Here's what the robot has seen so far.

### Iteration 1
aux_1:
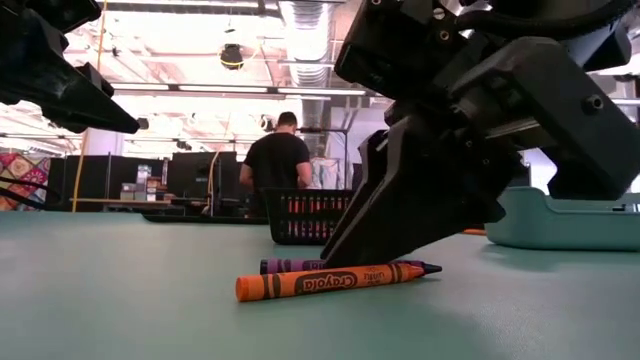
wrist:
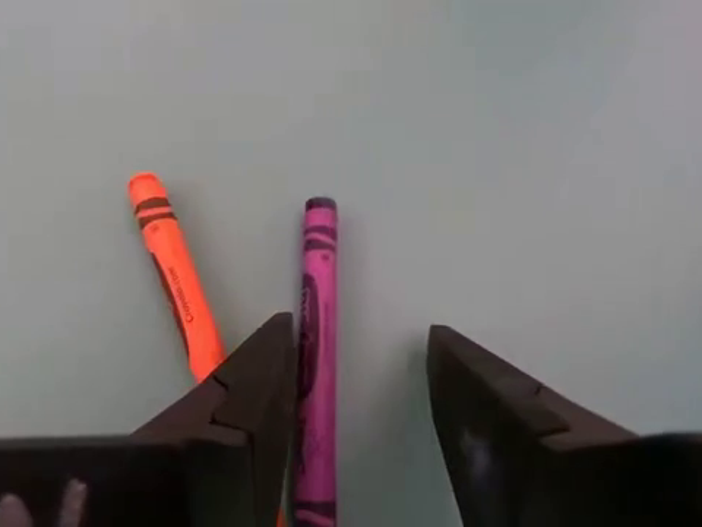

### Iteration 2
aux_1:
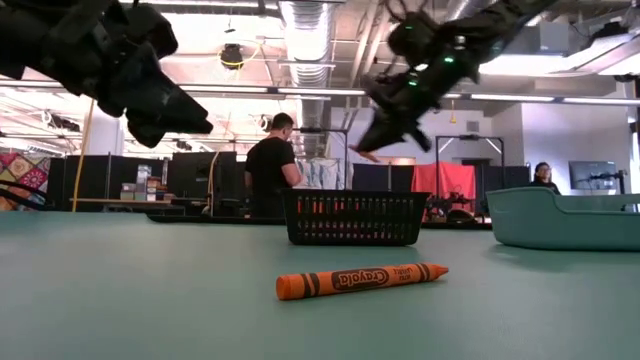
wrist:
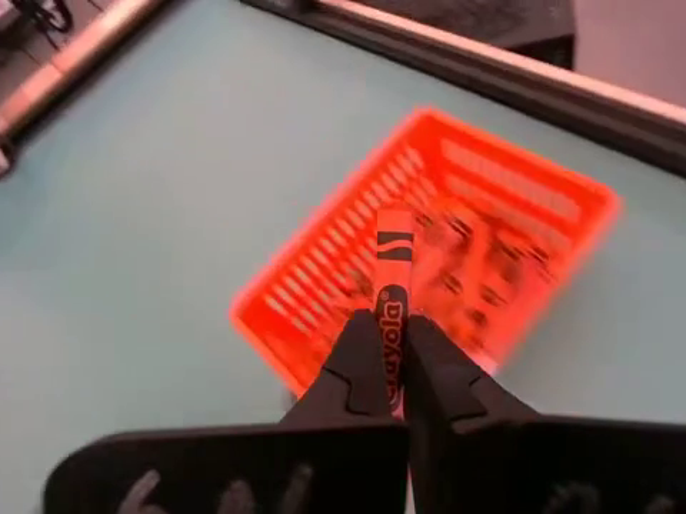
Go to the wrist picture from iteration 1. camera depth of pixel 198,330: 10 cm
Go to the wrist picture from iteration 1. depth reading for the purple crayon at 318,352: 10 cm
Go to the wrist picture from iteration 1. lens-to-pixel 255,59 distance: 14 cm
